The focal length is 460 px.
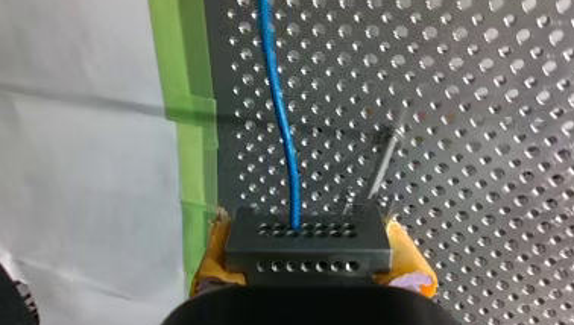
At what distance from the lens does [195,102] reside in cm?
40.3

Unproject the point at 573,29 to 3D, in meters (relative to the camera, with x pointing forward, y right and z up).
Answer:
(0.289, 0.182, 0.085)

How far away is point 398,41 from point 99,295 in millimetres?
470

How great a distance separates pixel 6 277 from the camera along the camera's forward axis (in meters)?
0.637

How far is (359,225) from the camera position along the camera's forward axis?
0.420 ft

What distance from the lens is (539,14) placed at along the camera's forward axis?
293mm

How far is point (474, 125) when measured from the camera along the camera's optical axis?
0.334m

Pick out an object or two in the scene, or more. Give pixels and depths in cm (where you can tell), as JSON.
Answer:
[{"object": "dark grey perforated connector block", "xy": [310, 236], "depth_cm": 12.5}, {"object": "slim metal post", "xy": [383, 166]}]

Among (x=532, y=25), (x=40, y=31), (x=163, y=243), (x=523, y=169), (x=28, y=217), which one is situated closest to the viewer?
(x=532, y=25)

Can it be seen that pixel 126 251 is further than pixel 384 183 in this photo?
Yes

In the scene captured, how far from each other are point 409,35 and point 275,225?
0.239m

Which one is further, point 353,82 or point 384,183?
point 384,183

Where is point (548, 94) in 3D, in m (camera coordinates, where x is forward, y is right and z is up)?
(0.310, 0.179, 0.046)

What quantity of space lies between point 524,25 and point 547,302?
0.736 feet

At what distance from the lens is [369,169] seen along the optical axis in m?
0.373

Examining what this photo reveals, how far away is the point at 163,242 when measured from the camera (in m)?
0.490

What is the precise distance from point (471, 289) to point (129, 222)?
350 millimetres

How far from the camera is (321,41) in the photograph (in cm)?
34.6
